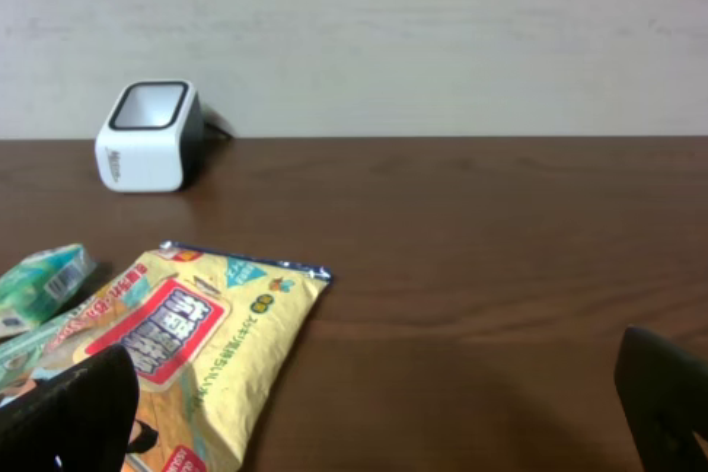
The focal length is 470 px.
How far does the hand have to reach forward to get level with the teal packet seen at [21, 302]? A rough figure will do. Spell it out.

eighteen centimetres

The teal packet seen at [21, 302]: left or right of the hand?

left

